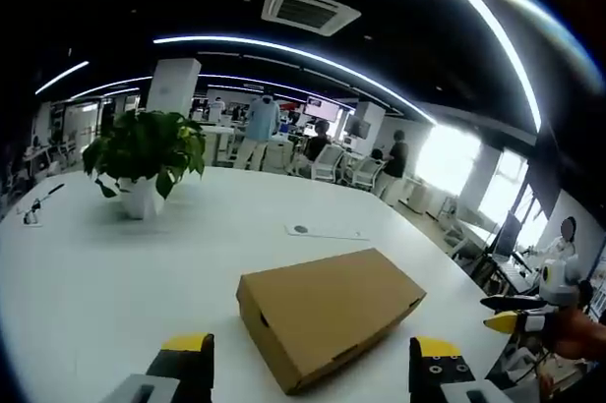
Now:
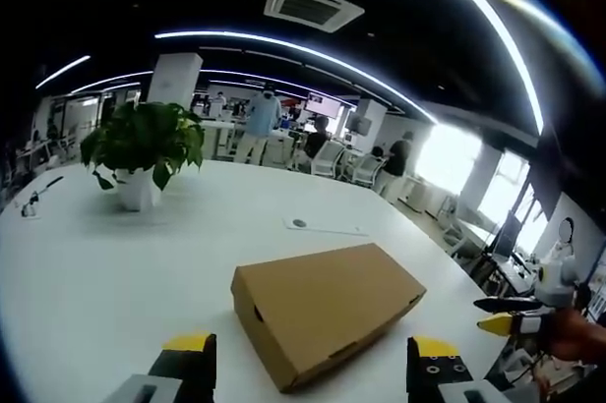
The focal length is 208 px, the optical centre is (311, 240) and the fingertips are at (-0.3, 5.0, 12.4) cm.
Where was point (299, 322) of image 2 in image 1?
[303, 327]
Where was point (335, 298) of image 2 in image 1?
[338, 303]
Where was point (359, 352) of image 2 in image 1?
[361, 355]
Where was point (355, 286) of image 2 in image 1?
[357, 291]
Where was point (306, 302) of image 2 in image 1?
[310, 307]
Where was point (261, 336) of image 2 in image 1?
[266, 341]
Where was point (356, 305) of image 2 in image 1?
[358, 309]
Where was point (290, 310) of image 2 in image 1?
[295, 315]
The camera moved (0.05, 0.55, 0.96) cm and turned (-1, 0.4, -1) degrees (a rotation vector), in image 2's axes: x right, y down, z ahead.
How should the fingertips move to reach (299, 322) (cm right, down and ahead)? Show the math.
In image 1: (303, 327)
Lens distortion: small
With the camera's turn undone = (303, 327) rotated by (1, -0.4, 1) degrees = (300, 323)
Shift in x = 300 - 299 = 1 px, too small to triangulate
Depth ~ 21.8 cm
Right of the camera ~ -1.4 cm
Down from the camera ~ 9.1 cm
From the fingertips = (right, down, depth) - fingertips = (-1.4, 9.1, 21.8) - (-0.3, 5.0, 12.4) = (-1.1, 4.1, 9.4) cm
Between the fingers? no
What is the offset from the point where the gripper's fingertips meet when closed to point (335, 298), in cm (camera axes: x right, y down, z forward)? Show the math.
In image 1: (338, 303)
Lens distortion: small
With the camera's turn undone = (338, 303) rotated by (1, -0.4, 1) degrees = (335, 299)
Shift in y = 299 - 298 = 1 px, too small to triangulate
Depth ~ 26.7 cm
Right of the camera ~ 3.2 cm
Down from the camera ~ 7.7 cm
From the fingertips = (right, down, depth) - fingertips = (3.2, 7.7, 26.7) - (-0.3, 5.0, 12.4) = (3.5, 2.7, 14.3) cm
Between the fingers? no
